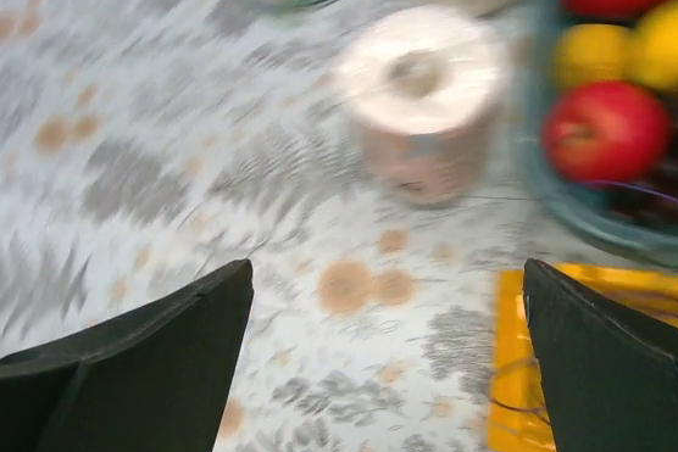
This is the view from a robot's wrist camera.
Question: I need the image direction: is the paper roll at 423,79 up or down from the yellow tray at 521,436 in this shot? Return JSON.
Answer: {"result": "up"}

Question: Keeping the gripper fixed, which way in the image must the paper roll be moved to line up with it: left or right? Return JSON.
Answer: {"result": "left"}

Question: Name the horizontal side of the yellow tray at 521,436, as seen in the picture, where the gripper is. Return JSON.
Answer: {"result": "left"}

